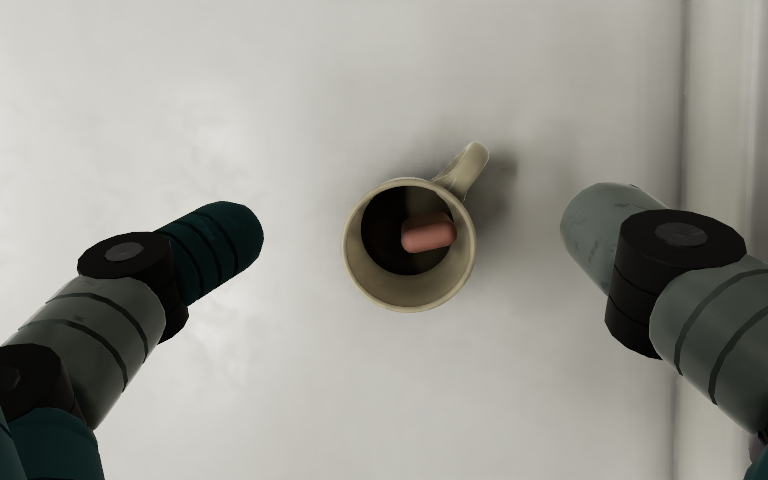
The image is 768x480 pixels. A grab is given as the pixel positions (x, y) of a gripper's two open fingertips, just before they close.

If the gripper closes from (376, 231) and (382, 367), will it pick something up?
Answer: No

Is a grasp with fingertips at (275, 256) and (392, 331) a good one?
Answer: No

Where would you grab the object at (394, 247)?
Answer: [[345, 201], [480, 246]]

